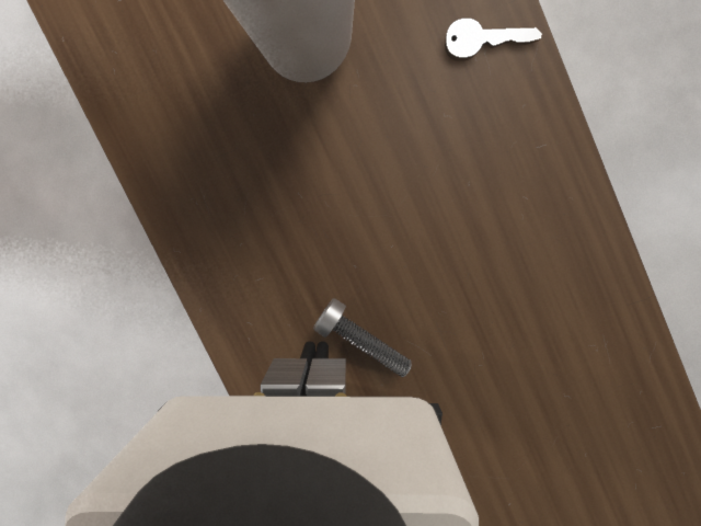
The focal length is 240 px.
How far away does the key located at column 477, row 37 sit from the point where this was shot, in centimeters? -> 13.7 centimeters.
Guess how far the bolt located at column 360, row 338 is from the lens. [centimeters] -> 14.2 centimeters.
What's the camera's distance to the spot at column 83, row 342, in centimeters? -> 17.0 centimeters.
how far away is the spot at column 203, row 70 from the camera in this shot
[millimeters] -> 150 millimeters.
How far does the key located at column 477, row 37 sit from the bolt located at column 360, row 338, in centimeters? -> 18.6 centimeters.
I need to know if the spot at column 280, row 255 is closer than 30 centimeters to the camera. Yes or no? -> Yes.
